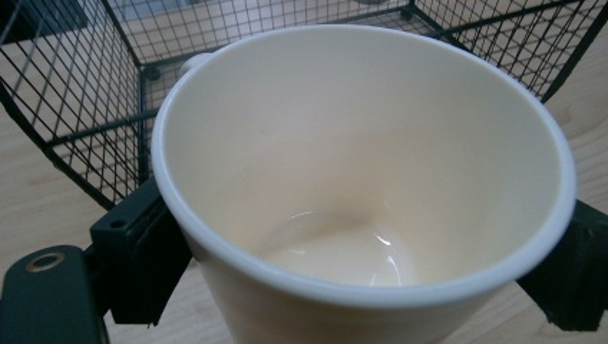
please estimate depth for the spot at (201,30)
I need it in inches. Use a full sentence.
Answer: The camera sees the spot at (201,30) at a depth of 14.8 inches.
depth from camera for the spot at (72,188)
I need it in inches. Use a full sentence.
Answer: The range from the camera to the spot at (72,188) is 9.6 inches.
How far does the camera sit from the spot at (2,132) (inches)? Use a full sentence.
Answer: The estimated depth of the spot at (2,132) from the camera is 11.3 inches.
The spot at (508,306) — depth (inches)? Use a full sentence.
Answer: The depth of the spot at (508,306) is 7.0 inches.
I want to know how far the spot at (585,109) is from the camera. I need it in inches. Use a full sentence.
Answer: The camera's distance to the spot at (585,109) comes out to 10.5 inches.
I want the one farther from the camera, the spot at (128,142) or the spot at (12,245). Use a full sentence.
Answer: Seen from the camera, of the spot at (128,142) and the spot at (12,245) the further one is the spot at (128,142).
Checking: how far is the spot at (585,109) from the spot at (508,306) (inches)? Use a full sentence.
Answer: The distance separating the spot at (585,109) and the spot at (508,306) is roughly 8.0 inches.
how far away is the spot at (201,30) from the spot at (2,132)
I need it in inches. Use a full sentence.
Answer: The estimated distance from the spot at (201,30) to the spot at (2,132) is 8.8 inches.
